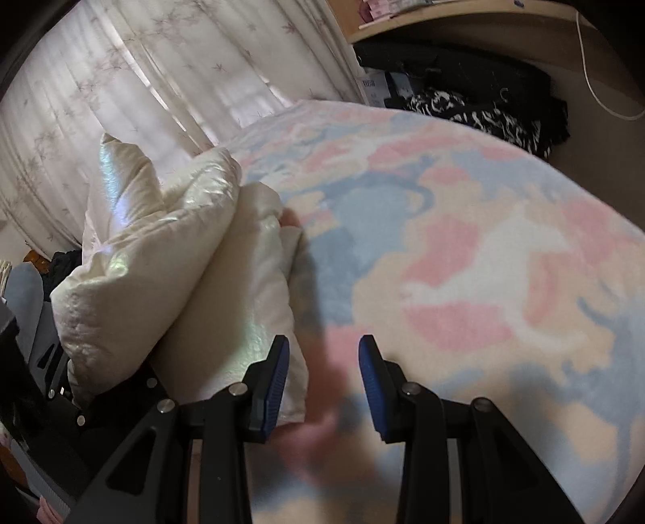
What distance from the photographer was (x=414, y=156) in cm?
27.4

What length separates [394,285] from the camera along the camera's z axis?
17.8 cm

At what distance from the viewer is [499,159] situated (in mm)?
207

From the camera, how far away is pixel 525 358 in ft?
0.32

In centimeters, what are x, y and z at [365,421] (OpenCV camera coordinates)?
(2.4, 8.5, 12.6)

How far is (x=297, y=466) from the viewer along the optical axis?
0.12 meters

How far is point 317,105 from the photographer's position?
70.2 cm

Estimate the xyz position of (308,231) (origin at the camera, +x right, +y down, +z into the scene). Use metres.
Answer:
(-0.017, -0.050, 0.271)

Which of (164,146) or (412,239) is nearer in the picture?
(412,239)

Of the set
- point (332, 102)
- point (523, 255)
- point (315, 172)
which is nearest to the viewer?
point (523, 255)

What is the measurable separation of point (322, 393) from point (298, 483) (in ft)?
0.21

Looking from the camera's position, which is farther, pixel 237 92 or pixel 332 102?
pixel 237 92

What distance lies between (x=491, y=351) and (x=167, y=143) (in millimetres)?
1431

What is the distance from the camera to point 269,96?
0.99m

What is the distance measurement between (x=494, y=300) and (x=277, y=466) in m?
0.18

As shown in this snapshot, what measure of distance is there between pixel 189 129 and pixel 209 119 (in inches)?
4.63

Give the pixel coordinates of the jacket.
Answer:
(161,258)

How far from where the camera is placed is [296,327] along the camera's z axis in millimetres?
197
